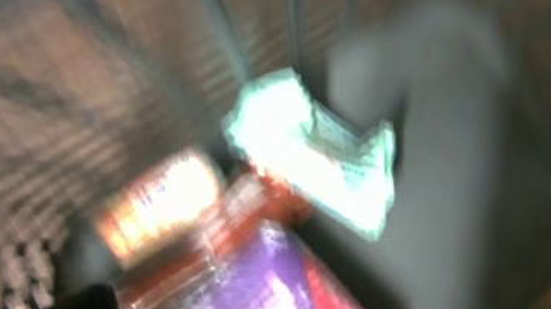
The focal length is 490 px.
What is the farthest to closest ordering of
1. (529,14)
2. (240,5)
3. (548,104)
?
(548,104)
(529,14)
(240,5)

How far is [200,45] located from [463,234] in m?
0.23

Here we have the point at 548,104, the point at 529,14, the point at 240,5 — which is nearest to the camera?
the point at 240,5

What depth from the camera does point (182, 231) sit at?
314mm

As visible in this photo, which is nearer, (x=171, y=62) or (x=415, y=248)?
(x=171, y=62)

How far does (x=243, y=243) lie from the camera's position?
313 mm

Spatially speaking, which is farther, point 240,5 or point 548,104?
point 548,104

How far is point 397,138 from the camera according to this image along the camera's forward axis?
0.34 m

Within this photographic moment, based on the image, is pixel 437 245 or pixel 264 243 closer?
pixel 264 243

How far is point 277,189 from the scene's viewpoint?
1.068ft

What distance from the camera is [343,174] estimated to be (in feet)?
1.02

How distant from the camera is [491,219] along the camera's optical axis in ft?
1.10

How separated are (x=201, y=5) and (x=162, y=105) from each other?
0.266 feet

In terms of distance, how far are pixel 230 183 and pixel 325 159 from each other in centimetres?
6.6

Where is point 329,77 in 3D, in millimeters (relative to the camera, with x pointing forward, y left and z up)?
(339, -39, 54)

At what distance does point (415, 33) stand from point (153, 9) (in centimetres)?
22.0

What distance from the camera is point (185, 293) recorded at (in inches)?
11.88

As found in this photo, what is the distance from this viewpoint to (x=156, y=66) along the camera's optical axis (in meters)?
0.21

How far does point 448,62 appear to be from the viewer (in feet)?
1.10

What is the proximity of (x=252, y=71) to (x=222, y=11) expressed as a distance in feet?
0.29

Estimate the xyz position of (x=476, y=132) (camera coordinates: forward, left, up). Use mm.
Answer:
(336, -146, 16)

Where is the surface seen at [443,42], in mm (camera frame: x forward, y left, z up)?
(336, -121, 81)

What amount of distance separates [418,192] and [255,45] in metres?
0.16
